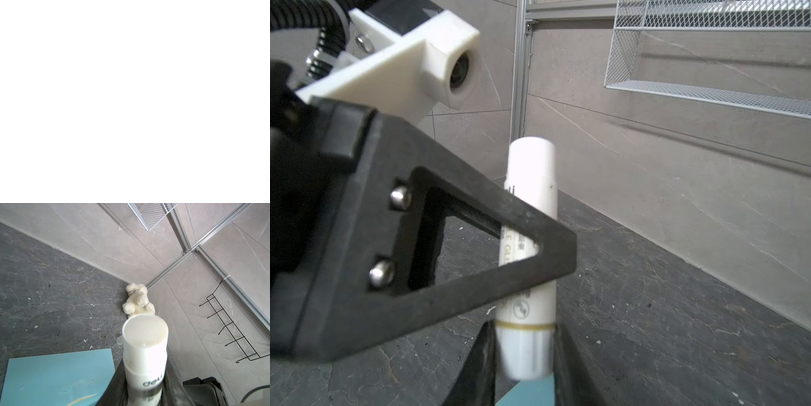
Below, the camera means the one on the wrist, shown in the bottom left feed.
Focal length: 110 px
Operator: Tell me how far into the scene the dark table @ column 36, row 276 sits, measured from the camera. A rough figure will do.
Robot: Roughly 33 cm from the viewpoint.
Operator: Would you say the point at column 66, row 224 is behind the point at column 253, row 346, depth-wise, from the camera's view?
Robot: No
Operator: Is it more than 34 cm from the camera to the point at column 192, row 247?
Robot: Yes
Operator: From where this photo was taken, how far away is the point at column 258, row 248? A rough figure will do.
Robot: That's 52 cm.
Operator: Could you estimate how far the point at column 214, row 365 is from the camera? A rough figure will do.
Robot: The camera is 58 cm from the point at column 214, row 365.
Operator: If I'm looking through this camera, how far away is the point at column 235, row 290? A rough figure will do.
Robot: About 54 cm.
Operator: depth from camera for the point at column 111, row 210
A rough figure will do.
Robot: Roughly 42 cm from the viewpoint.
